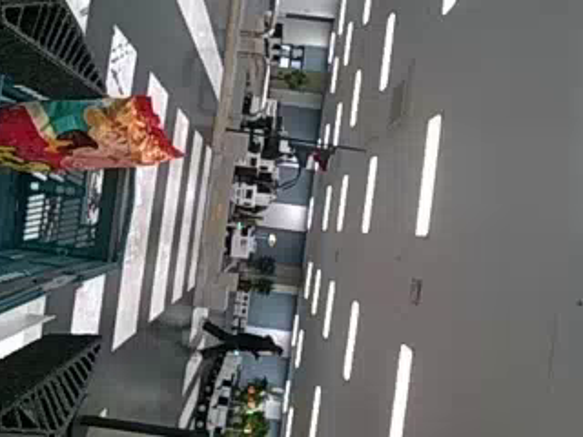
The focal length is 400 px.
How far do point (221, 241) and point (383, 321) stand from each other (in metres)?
3.46

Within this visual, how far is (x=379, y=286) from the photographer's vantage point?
5539mm

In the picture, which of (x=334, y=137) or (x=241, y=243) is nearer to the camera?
(x=241, y=243)

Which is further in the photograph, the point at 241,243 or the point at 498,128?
the point at 241,243

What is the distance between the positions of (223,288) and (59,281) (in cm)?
659.6

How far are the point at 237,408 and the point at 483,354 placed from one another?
8.54 meters

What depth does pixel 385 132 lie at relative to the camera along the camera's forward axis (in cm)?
635.9

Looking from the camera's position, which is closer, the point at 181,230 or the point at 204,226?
the point at 181,230

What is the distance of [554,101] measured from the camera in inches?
99.10

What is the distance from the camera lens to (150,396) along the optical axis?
435.4cm

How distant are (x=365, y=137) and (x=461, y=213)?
4370mm

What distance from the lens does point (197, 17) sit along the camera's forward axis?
428.7 cm

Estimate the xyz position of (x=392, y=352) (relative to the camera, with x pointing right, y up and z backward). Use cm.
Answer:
(114.5, -154.2, -465.5)

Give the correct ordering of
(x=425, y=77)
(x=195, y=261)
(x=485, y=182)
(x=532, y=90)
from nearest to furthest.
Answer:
(x=532, y=90)
(x=485, y=182)
(x=425, y=77)
(x=195, y=261)

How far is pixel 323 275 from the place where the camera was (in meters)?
10.48

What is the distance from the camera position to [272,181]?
33.073 feet

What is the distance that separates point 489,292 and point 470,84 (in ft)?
6.14

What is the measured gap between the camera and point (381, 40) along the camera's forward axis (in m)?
7.39

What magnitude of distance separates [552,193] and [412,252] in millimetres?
2156

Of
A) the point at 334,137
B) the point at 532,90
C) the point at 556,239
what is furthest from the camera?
the point at 334,137

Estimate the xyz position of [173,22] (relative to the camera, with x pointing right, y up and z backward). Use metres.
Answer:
(-1.074, 1.788, -3.493)

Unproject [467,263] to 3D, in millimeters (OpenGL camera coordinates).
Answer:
(1390, -358, -3284)

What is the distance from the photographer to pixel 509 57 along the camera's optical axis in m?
3.09
